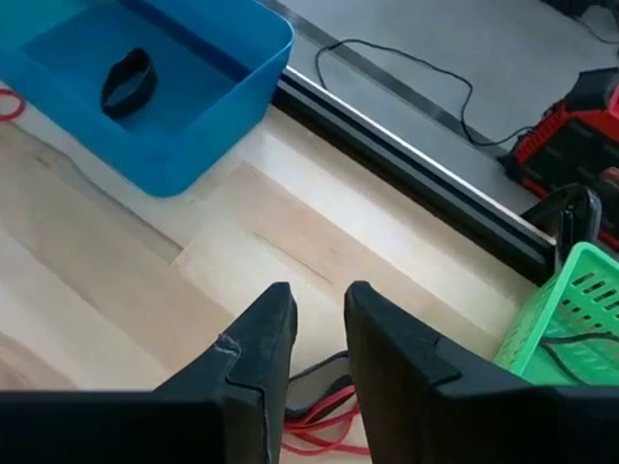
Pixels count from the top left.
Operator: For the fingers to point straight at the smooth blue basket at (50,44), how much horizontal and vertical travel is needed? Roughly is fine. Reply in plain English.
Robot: To point right at the smooth blue basket at (50,44), I need to shift 18 cm left and 7 cm up.
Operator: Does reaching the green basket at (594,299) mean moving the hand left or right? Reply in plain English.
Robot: Relative to the end effector, the green basket at (594,299) falls on the right.
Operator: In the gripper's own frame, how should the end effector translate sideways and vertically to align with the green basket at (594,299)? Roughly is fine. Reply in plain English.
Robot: The alignment correction needed for the green basket at (594,299) in the gripper frame is 17 cm right and 7 cm down.
